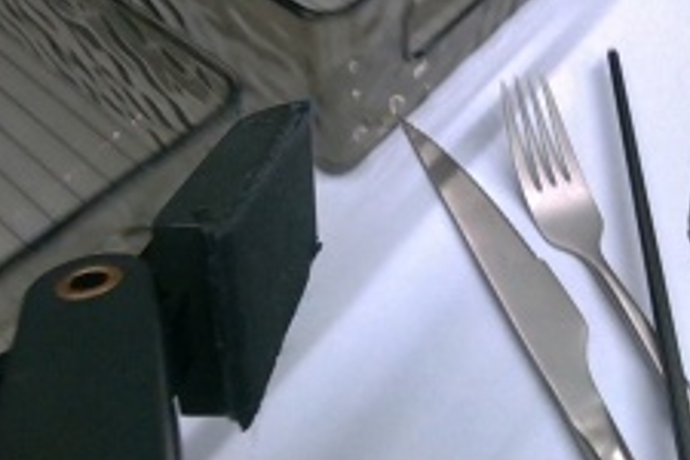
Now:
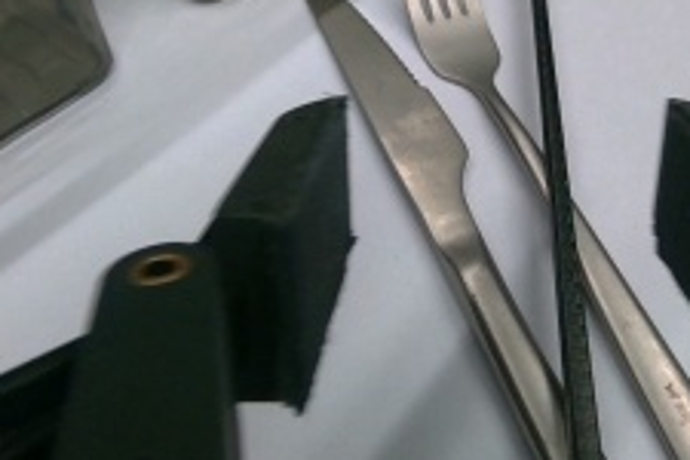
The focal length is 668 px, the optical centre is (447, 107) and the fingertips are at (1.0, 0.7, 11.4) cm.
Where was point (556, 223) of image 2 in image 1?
[673, 398]
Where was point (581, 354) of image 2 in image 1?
out of view
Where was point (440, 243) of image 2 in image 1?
[577, 427]
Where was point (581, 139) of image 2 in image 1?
[683, 305]
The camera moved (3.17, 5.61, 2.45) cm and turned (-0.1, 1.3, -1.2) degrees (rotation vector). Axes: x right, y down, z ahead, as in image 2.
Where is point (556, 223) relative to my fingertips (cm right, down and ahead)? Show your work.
Match in image 1: (673, 398)
Lens distortion: small
Corrected for the turn = (673, 398) rotated by (0.1, -1.3, 1.2) degrees = (650, 399)
Disparity in y = 399 - 223 = 176 px
Pixels from centre = 399 - 107 = 292 px
Depth = (focal length * move down - pixels from centre * move ahead) / disparity = (668 * 5.61 - 292 * 2.45) / 176 = (3747.48 - 715.4) / 176 = 3032.08 / 176 = 17.2 cm
Right of the camera = (x - centre x) * depth / focal length = (556 - 447) * 17.2 / 668 = 2.8 cm
Down from the camera = (y - centre y) * depth / focal length = (223 - 107) * 17.2 / 668 = 3.0 cm
Offset = (right, down, depth) - fingertips = (2.8, 3.0, 17.2) - (1.0, 0.7, 11.4) = (1.8, 2.3, 5.8) cm
Between the fingers? no
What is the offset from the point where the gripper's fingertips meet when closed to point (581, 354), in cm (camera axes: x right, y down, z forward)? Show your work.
Match in image 1: out of view, so can't triangulate
Estimated depth ~ 14.5 cm
Right of the camera = (x - centre x) * depth / focal length = (581 - 447) * 14.5 / 668 = 2.9 cm
Down from the camera = (y - centre y) * depth / focal length = (354 - 107) * 14.5 / 668 = 5.4 cm
Offset = (right, down, depth) - fingertips = (2.9, 5.4, 14.5) - (1.0, 0.7, 11.4) = (1.9, 4.7, 3.1) cm
Between the fingers? no
